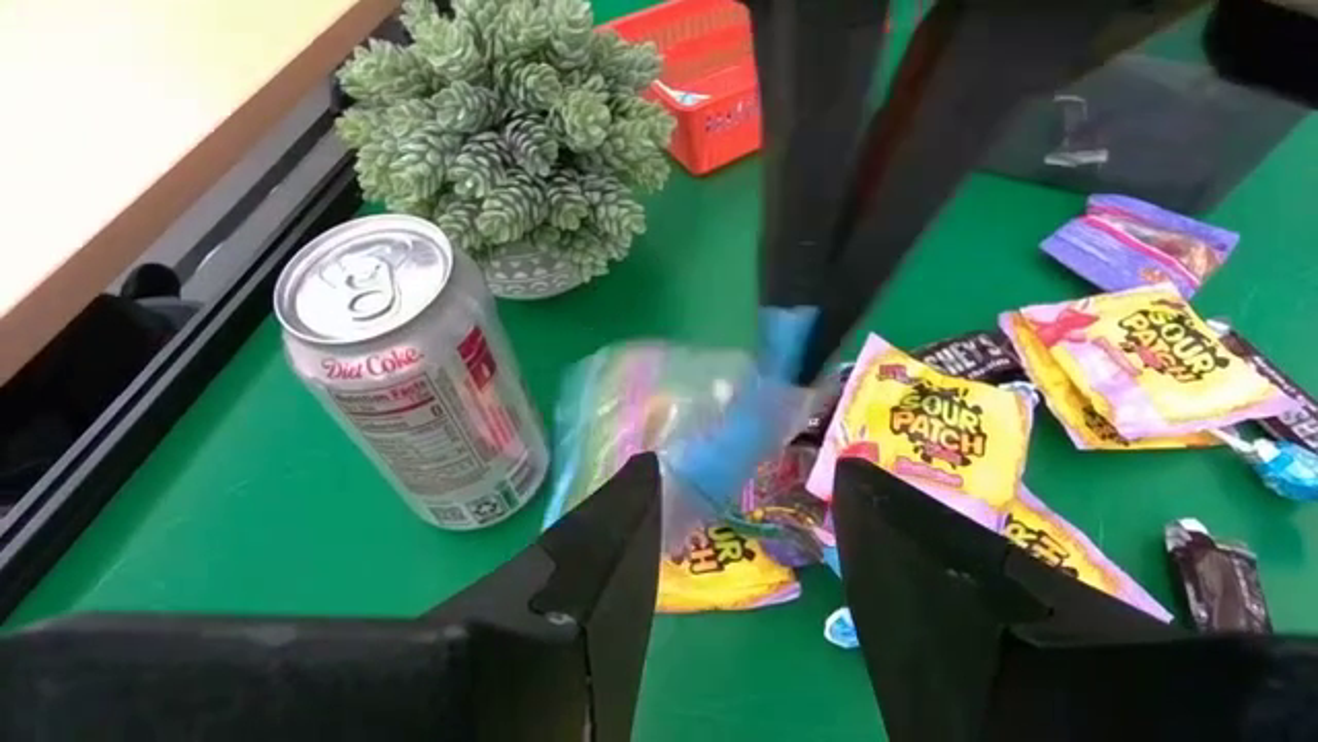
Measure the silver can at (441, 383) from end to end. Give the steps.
Physical size ≈ 12.5 cm
Edges: (317, 239), (533, 491)
Size in pixels = √((533 − 317)² + (491 − 239)²) = 332 px
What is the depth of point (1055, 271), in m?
0.348
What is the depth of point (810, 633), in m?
0.250
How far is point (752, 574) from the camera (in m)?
0.253
